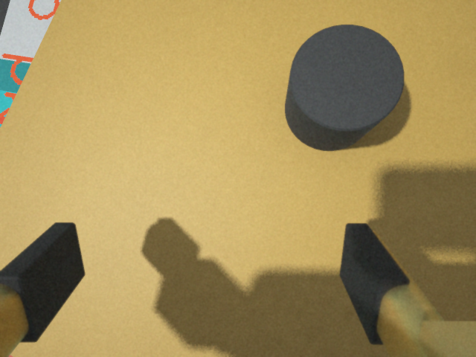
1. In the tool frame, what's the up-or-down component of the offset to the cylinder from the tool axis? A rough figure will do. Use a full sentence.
Relative to where the jaws point in the wrist view, the cylinder is 5 cm up.
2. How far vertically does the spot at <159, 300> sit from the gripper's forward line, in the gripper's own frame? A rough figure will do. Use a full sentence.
Seen from the wrist camera, the spot at <159, 300> sits off the gripper axis vertically, at 4 cm down.
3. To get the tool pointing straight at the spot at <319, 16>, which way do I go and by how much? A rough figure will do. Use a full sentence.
You point straight at the spot at <319, 16> after moving 5 cm to the right and 8 cm up.
